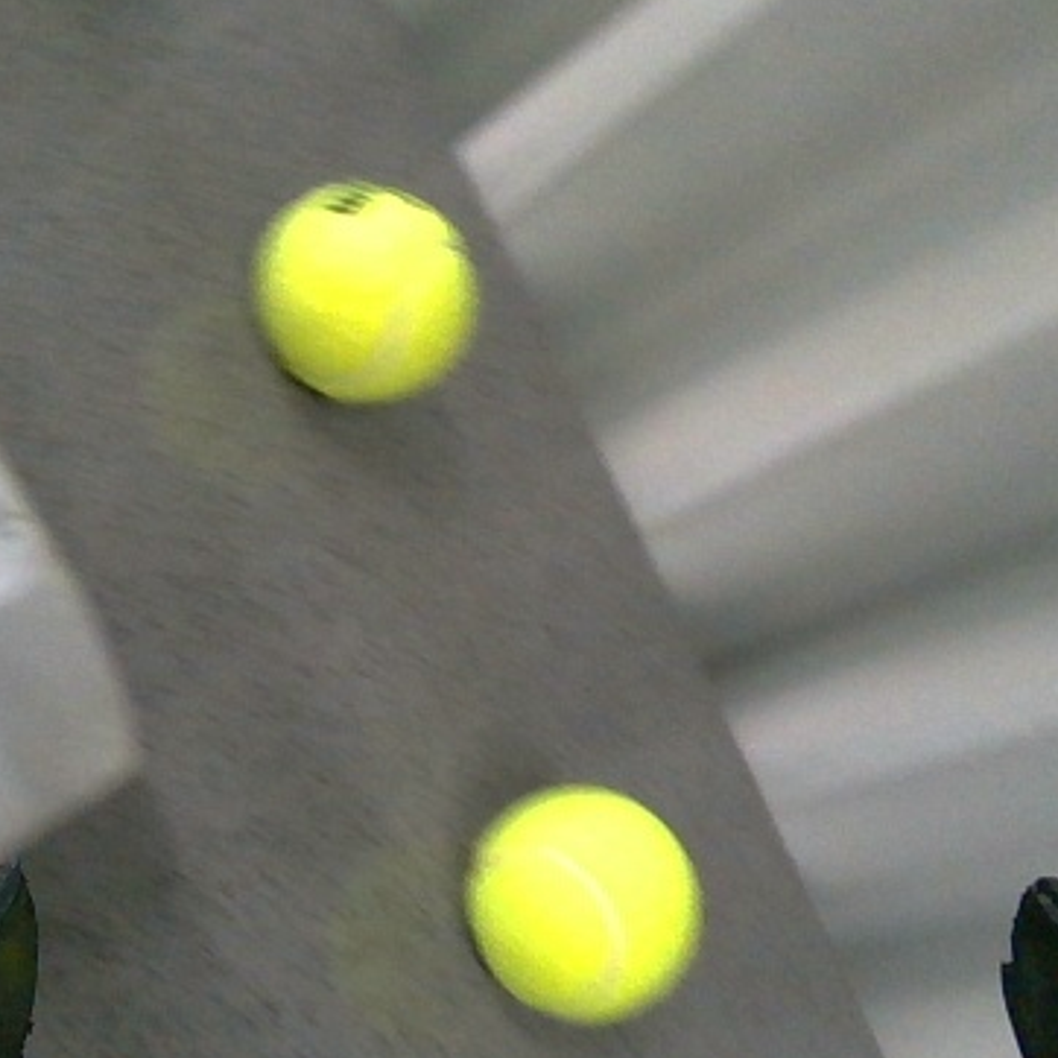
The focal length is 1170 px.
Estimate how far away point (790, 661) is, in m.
0.547
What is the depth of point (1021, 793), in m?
0.479
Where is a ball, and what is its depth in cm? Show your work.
Pixel: (366, 296)
Endpoints: (329, 185), (399, 396)
Apparent size = sqrt((399 - 329)**2 + (396 - 185)**2) = 222 px
True size ~ 7.2 cm
Depth = focal length * true size / apparent size = 1170 * 7.2 / 222 = 37.9 cm
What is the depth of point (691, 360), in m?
0.545
